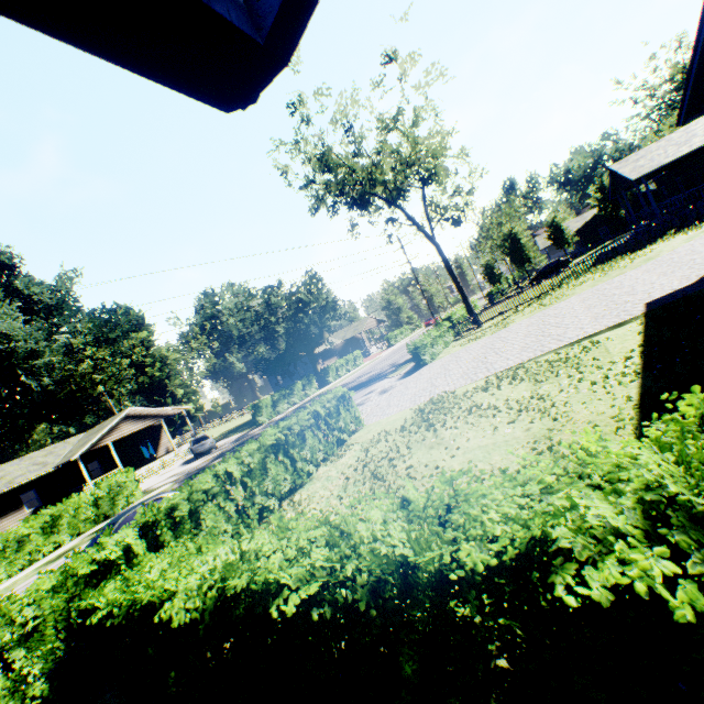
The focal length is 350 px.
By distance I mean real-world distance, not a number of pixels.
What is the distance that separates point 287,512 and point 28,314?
201 feet

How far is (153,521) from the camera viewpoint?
25.6ft

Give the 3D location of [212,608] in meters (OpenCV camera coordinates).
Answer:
(-1.52, 2.81, 3.85)

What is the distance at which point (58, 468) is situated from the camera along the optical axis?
31.8m

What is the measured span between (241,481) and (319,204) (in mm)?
30426

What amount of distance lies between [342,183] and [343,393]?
2112 centimetres

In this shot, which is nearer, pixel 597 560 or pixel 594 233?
pixel 597 560

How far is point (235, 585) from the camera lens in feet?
12.6

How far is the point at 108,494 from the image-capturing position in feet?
70.5

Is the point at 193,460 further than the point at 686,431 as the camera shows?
Yes

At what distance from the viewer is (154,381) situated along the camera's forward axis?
189 feet

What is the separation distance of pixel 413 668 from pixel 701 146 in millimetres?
34826

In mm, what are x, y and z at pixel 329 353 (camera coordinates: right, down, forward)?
(-3926, 287, 61281)

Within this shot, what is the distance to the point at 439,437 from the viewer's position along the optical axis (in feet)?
29.0

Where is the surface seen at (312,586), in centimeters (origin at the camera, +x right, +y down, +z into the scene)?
(-33, 201, 301)

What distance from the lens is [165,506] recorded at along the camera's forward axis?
8.07 m

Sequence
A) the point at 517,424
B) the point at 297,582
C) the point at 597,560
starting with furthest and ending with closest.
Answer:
the point at 517,424 → the point at 297,582 → the point at 597,560

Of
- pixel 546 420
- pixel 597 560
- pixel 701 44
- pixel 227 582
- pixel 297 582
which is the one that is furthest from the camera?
pixel 701 44

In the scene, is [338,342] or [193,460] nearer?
[193,460]

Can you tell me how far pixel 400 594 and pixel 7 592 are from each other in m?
20.7

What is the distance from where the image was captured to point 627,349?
8359mm

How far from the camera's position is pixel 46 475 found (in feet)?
102

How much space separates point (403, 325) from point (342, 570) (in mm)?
67799
